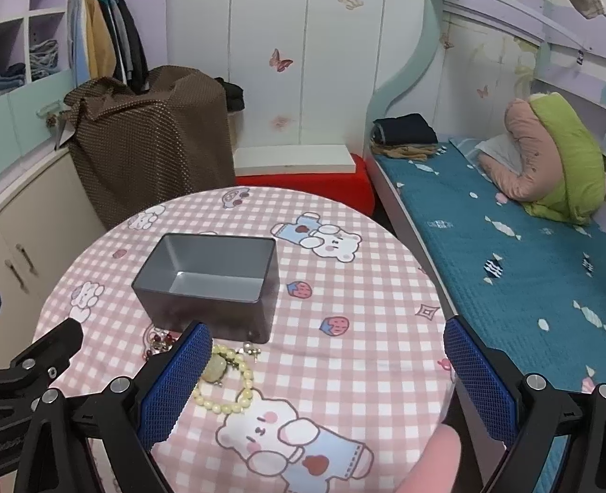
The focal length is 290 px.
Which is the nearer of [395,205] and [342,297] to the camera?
[342,297]

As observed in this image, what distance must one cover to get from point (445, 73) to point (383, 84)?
0.396 meters

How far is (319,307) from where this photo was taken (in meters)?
0.331

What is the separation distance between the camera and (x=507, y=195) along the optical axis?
112.8 cm

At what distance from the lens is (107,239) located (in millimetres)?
438

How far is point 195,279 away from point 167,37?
1.533 metres

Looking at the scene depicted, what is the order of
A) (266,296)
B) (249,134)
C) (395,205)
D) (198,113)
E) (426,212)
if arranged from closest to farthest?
(266,296)
(198,113)
(426,212)
(395,205)
(249,134)

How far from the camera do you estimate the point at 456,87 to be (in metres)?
1.361

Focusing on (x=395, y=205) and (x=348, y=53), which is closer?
(x=395, y=205)

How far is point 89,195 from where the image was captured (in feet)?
3.016

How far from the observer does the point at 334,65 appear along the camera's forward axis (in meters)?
1.336

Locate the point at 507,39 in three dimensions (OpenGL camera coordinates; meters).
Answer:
(1.219, 1.277, -1.101)

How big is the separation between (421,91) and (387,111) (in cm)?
24.1

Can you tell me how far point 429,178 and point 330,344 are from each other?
1.149 m

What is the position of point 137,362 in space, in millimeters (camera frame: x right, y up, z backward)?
(-185, -128, -266)

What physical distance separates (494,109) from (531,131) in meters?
0.602

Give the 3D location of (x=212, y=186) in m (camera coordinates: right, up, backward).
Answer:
(-0.360, 0.235, -1.099)

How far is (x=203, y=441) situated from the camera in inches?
8.15

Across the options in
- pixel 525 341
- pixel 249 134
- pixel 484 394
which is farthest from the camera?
pixel 249 134

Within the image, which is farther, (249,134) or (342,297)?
(249,134)

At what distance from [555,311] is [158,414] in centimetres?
97.0

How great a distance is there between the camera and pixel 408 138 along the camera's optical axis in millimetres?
1335

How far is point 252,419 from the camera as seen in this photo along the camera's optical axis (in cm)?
22.8
